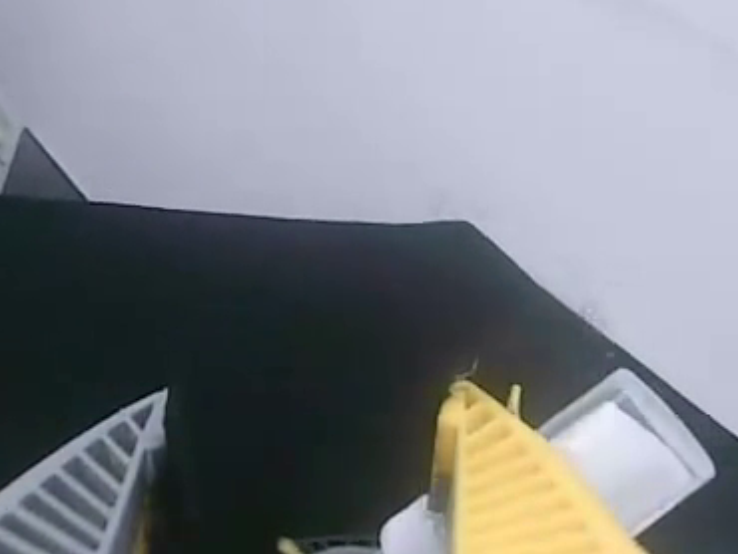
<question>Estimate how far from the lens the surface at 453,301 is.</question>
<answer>That's 26.4 in.</answer>
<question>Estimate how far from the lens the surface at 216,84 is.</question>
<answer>That's 41.1 in.</answer>
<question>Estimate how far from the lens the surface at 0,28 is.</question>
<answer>That's 52.9 in.</answer>
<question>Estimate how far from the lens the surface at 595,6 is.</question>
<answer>That's 29.6 in.</answer>
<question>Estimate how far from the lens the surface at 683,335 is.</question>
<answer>That's 28.6 in.</answer>
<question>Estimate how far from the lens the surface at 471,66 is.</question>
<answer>That's 32.5 in.</answer>
